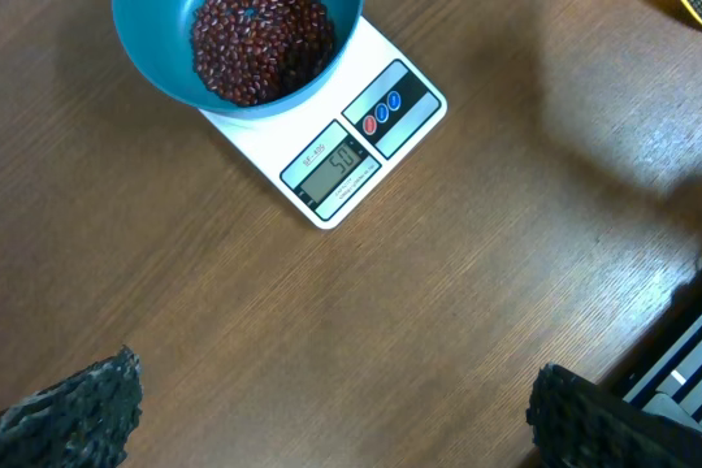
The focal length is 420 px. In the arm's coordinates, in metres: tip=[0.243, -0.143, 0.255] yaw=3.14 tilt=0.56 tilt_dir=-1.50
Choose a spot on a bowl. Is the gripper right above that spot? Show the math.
Bowl: pixel (152, 21)
Going straight down, the gripper lands at: (355, 306)
Offset right in the picture ≈ -0.147 m
Offset up in the picture ≈ 0.209 m
Picture right, in the arm's axes = (cos(yaw), sin(yaw)) = (cos(3.14), sin(3.14)) = (-1.000, 0.002)
Picture up, in the arm's axes = (-sin(yaw), cos(yaw)) = (-0.002, -1.000)
Move = offset right × picture right + offset up × picture up = -0.147 × (-1.000, 0.002) + 0.209 × (-0.002, -1.000) = (0.147, -0.209) m
Target = tip + move = (0.243, -0.143) + (0.147, -0.209) = (0.390, -0.352) m
Length of the move = √(0.147² + (-0.209)²) = 0.256 m
Lined up (within 0.02 m)? 0.256 ≥ 0.02, so no
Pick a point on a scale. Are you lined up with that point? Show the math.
Scale: pixel (325, 148)
Going straight down, the gripper lands at: (355, 306)
Offset right in the picture ≈ -0.024 m
Offset up in the picture ≈ 0.130 m
Picture right, in the arm's axes = (cos(yaw), sin(yaw)) = (cos(3.14), sin(3.14)) = (-1.000, 0.002)
Picture up, in the arm's axes = (-sin(yaw), cos(yaw)) = (-0.002, -1.000)
Move = offset right × picture right + offset up × picture up = -0.024 × (-1.000, 0.002) + 0.130 × (-0.002, -1.000) = (0.024, -0.130) m
Target = tip + move = (0.243, -0.143) + (0.024, -0.130) = (0.267, -0.273) m
Length of the move = √(0.024² + (-0.130)²) = 0.132 m
Lined up (within 0.02 m)? 0.132 ≥ 0.02, so no
